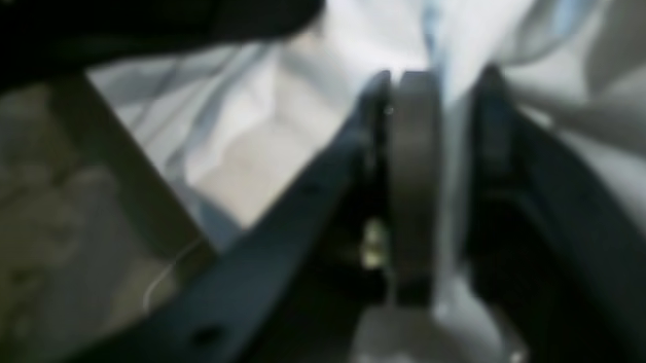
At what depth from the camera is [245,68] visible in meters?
0.158

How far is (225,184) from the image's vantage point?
165mm

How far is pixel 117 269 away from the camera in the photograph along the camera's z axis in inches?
6.61

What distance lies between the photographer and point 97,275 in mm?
168

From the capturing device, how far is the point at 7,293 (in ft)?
0.554

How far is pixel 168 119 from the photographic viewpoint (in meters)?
0.162

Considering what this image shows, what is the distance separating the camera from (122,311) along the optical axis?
0.169 meters

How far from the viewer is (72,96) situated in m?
0.161

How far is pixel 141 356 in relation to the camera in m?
0.055
